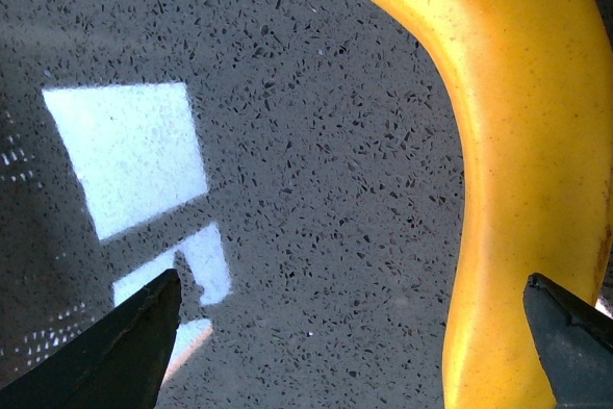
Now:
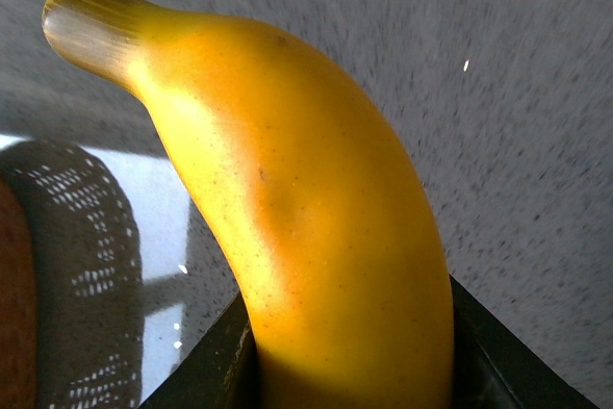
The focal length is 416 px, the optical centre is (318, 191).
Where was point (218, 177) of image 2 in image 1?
moved
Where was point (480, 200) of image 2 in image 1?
out of view
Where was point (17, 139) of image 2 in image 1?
out of view
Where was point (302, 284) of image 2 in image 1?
moved
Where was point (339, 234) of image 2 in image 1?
moved
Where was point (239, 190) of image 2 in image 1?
moved
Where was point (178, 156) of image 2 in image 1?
moved
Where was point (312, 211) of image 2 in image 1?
moved
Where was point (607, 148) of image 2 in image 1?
out of view
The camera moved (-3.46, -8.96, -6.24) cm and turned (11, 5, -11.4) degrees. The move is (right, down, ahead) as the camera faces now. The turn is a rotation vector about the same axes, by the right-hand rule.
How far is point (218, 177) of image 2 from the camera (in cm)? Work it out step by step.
In image 1: it moved, so can't triangulate
Estimated depth: about 6.8 cm
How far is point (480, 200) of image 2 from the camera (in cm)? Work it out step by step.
In image 1: out of view, so can't triangulate
Estimated depth: about 20.5 cm
